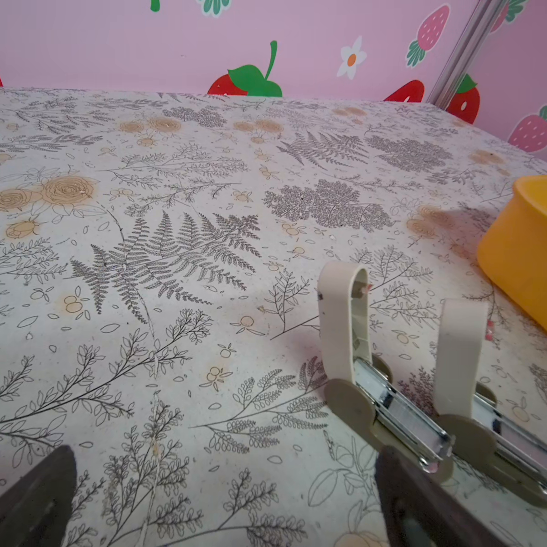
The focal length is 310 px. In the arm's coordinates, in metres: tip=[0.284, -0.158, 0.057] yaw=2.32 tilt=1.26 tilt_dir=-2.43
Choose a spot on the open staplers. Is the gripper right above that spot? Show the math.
Open staplers: at (362, 378)
Going straight down, the gripper lands at: (210, 507)
Offset right in the picture ≈ 0.074 m
Offset up in the picture ≈ 0.049 m
Picture right, in the arm's axes = (cos(yaw), sin(yaw)) = (cos(2.32), sin(2.32)) = (-0.681, 0.732)
Picture up, in the arm's axes = (-sin(yaw), cos(yaw)) = (-0.732, -0.681)
Move = offset right * picture right + offset up * picture up = 0.074 * (-0.681, 0.732) + 0.049 * (-0.732, -0.681) = (-0.086, 0.021) m
Target = tip + move = (0.284, -0.158) + (-0.086, 0.021) = (0.198, -0.137) m
Distance to move = sqrt((-0.086)^2 + 0.021^2) = 0.089 m
Lined up (within 0.02 m)? 0.089 >= 0.02, so no
